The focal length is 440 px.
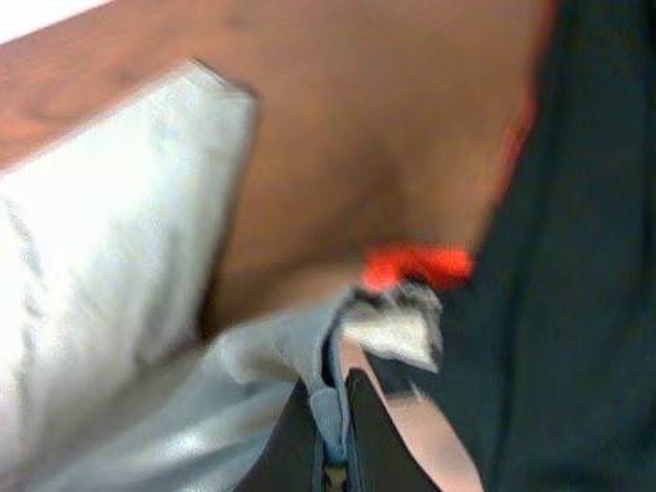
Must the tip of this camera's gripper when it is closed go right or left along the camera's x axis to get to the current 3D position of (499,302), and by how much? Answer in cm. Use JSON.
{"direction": "right", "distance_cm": 13.8}

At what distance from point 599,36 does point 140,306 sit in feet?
1.58

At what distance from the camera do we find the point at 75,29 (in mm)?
486

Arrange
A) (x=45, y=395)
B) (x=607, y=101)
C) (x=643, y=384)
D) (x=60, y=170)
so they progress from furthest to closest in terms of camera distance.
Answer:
1. (x=60, y=170)
2. (x=45, y=395)
3. (x=607, y=101)
4. (x=643, y=384)

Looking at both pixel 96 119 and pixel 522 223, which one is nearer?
pixel 522 223

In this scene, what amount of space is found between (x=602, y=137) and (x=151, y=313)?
43.1cm

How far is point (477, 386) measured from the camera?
1.131ft

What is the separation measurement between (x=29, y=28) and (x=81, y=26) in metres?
0.06

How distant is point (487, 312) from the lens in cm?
35.3

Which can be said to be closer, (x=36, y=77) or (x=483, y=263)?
(x=483, y=263)

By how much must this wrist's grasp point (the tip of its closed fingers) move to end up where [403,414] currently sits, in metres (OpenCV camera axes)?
(0.064, 0.109, 0.280)

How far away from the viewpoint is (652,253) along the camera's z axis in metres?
0.35

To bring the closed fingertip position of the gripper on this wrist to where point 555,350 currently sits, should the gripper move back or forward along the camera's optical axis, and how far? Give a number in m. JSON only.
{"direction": "forward", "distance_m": 0.250}

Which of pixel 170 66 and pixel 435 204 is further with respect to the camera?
pixel 170 66

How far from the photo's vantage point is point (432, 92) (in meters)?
0.41

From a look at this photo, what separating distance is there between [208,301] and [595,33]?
419mm

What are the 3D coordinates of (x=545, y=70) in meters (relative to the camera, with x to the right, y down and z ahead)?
(0.193, -0.156, 0.388)

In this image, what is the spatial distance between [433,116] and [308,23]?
16.0 cm

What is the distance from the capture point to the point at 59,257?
0.45 metres

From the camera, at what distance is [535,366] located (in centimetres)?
34.3

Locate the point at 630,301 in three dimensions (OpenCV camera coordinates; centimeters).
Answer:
(23.9, 4.4, 34.5)

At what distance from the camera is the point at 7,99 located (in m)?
0.49

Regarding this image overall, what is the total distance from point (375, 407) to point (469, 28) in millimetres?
426

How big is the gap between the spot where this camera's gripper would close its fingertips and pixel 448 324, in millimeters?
280

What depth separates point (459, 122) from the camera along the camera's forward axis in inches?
15.79

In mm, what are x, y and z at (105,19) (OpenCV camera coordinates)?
(-242, -247, 481)

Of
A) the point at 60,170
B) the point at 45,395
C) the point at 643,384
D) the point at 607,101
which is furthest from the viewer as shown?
the point at 60,170
